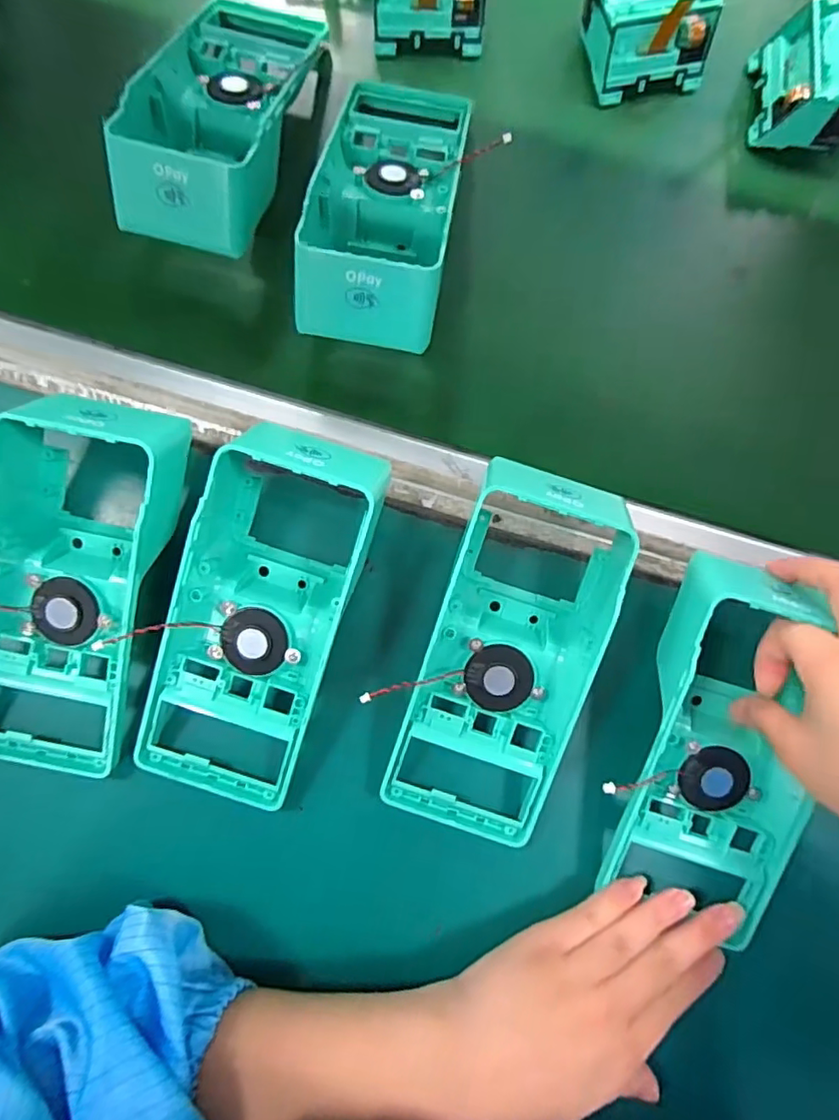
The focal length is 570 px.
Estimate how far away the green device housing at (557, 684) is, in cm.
28.6
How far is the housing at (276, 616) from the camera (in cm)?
28.7
